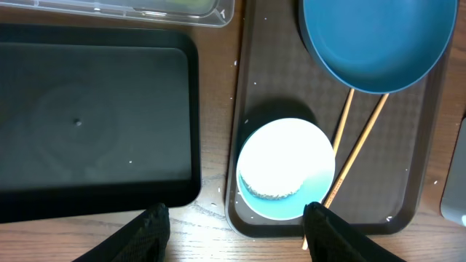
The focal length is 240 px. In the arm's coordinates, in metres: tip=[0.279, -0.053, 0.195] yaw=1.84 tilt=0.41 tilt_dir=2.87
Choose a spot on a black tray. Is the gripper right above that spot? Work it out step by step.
Black tray: pixel (99, 84)
Going straight down, the gripper lands at: (199, 144)
Offset right in the picture: about -0.109 m
Offset up in the picture: about 0.066 m
Picture right, in the arm's axes = (cos(yaw), sin(yaw)) = (cos(1.84), sin(1.84)) = (-0.266, 0.964)
Picture up, in the arm's axes = (-sin(yaw), cos(yaw)) = (-0.964, -0.266)
Move = offset right * picture right + offset up * picture up = -0.109 * (-0.266, 0.964) + 0.066 * (-0.964, -0.266) = (-0.035, -0.123) m
Target = tip + move = (0.279, -0.053) + (-0.035, -0.123) = (0.244, -0.176) m
Distance to move = sqrt((-0.035)^2 + (-0.123)^2) = 0.128 m
Lined up (within 0.02 m)? 0.128 >= 0.02, so no
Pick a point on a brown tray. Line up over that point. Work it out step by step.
Brown tray: pixel (287, 88)
Going straight down, the gripper lands at: (199, 144)
Offset right in the picture: about 0.113 m
Offset up in the picture: about 0.067 m
Picture right, in the arm's axes = (cos(yaw), sin(yaw)) = (cos(1.84), sin(1.84)) = (-0.266, 0.964)
Picture up, in the arm's axes = (-sin(yaw), cos(yaw)) = (-0.964, -0.266)
Move = offset right * picture right + offset up * picture up = 0.113 * (-0.266, 0.964) + 0.067 * (-0.964, -0.266) = (-0.095, 0.091) m
Target = tip + move = (0.279, -0.053) + (-0.095, 0.091) = (0.184, 0.038) m
Distance to move = sqrt((-0.095)^2 + 0.091^2) = 0.132 m
Lined up to begin with (within 0.02 m)? 0.132 >= 0.02, so no
